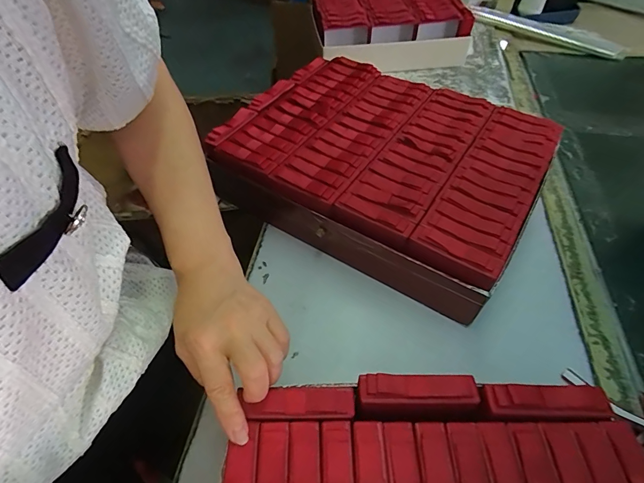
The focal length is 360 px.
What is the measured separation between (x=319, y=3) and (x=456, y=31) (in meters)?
0.30

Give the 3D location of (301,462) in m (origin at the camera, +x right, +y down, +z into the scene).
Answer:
(-0.014, 0.153, 0.251)

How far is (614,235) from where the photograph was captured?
0.48 m

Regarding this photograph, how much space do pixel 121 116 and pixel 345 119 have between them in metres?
0.31

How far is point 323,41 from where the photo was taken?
0.73m

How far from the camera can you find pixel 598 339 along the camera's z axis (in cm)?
39.3

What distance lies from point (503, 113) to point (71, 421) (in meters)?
0.57

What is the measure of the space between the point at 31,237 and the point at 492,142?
1.530ft

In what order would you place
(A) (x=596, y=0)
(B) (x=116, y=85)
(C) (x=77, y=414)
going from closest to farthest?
(B) (x=116, y=85) < (C) (x=77, y=414) < (A) (x=596, y=0)

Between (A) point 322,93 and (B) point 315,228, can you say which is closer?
(B) point 315,228

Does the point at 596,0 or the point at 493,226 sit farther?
the point at 596,0

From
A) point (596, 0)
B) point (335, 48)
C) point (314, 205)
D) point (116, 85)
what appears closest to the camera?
point (116, 85)

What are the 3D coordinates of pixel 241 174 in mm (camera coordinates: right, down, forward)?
(-101, -84, 456)

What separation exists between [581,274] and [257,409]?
41.6 cm

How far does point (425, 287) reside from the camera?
396mm

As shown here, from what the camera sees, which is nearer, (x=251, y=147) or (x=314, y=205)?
(x=314, y=205)

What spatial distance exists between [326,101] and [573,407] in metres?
0.46

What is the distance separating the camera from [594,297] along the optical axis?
42.5 cm

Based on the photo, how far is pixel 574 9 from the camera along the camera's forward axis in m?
0.92

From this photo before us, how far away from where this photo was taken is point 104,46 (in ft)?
0.66

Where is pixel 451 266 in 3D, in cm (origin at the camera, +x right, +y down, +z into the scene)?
(12.8, 2.5, 35.9)

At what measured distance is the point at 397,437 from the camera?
0.26m

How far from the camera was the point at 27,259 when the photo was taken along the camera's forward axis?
164 mm
